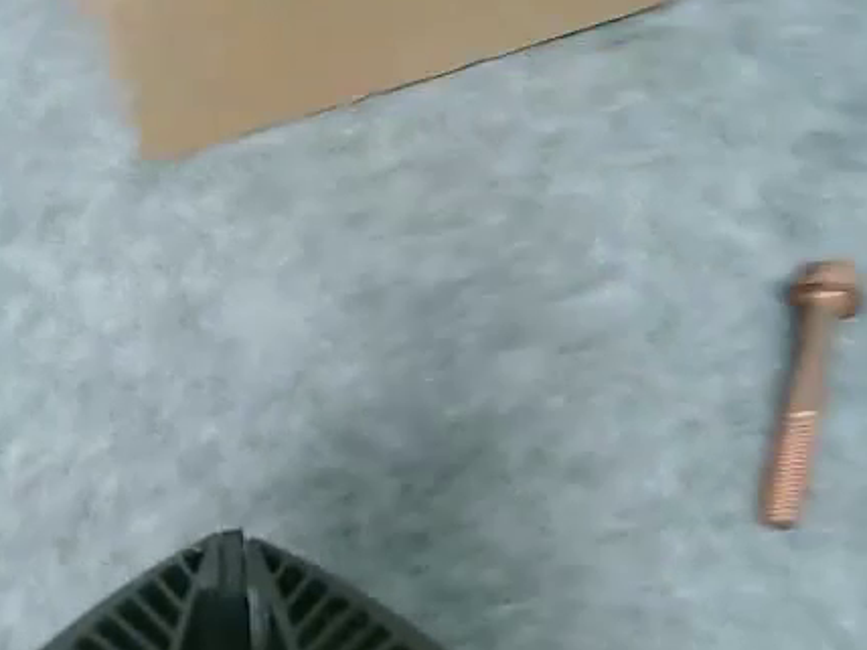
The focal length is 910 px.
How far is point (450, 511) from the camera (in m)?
0.24
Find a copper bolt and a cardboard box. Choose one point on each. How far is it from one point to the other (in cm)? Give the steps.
Copper bolt: at (823, 292), depth ≈ 24.8 cm
Cardboard box: at (256, 23), depth ≈ 24.6 cm
Gap in the image plane ≈ 16.9 cm
Depth gap = 24.8 − 24.6 = 0.2 cm
Total distance = √(gap in the image plane² + depth gap²) = √(16.9² + 0.2²) = 16.9 cm
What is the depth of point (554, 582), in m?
0.23
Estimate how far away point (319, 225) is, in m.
0.27
